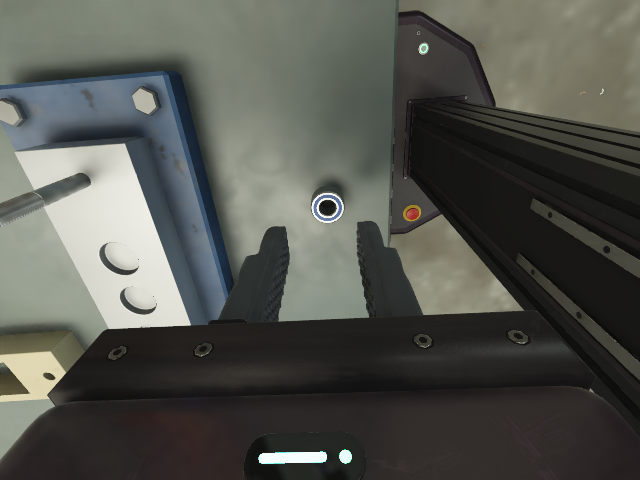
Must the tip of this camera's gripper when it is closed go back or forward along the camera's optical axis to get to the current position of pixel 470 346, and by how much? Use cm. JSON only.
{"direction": "back", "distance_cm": 9.8}

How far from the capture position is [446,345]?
0.067m

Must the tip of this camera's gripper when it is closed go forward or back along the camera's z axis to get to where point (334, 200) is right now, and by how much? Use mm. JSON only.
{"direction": "forward", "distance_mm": 28}

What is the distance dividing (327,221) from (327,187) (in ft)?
0.072

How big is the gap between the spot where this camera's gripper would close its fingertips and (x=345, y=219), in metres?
0.053

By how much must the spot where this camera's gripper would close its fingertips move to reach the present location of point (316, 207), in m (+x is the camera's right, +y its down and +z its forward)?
(-0.004, -0.021, 0.030)

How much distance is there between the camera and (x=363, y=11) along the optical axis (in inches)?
6.18

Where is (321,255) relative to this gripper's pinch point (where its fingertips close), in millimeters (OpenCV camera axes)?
(0, 11, 62)

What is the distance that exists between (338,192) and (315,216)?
2.1cm

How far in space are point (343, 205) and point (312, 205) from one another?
2.0 cm

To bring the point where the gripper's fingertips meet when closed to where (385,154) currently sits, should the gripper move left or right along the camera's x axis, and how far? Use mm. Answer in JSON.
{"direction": "right", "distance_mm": 40}

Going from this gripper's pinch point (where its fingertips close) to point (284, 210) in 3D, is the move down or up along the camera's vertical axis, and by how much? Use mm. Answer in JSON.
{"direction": "up", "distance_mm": 20}

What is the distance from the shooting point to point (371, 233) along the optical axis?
14.3 cm

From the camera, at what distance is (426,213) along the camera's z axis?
0.812 m

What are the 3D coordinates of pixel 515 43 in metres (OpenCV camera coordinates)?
(0.545, -0.548, 0.849)

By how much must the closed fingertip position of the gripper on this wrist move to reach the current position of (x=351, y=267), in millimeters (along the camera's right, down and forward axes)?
(23, 21, 67)

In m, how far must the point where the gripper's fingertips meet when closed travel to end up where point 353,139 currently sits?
0.069

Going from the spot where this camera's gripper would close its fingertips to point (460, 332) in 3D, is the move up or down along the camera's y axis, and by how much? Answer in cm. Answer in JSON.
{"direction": "down", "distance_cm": 2.1}

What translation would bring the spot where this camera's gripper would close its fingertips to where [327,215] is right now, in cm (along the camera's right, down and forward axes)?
(0.4, -1.6, 3.3)

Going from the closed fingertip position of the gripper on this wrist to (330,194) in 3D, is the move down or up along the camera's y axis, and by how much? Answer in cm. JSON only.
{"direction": "up", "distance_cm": 2.8}
